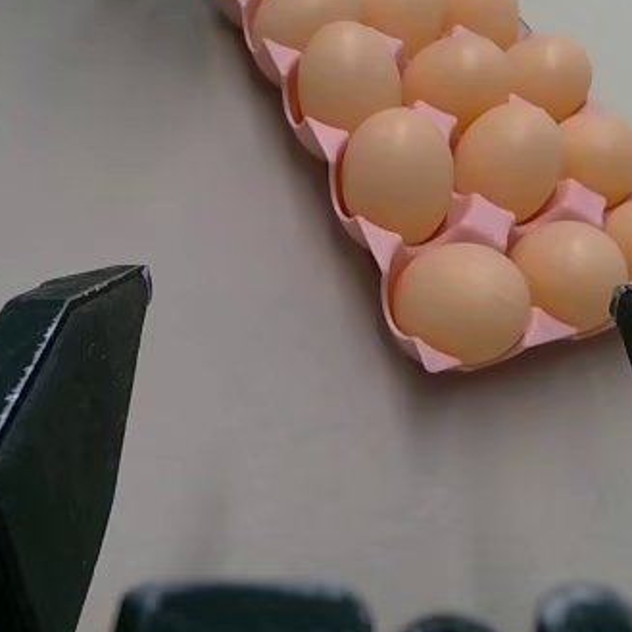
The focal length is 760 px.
How wide do my fingers need to spread to hold the smooth tan-orange oval egg at <461, 300>, in centimetres?
4.0 cm

Is it the egg carton or the smooth tan-orange oval egg at <461, 300> that's farther from the camera?
the egg carton

distance the egg carton at <475, 219> and the smooth tan-orange oval egg at <461, 300>
Answer in centimetres.
4.4 cm

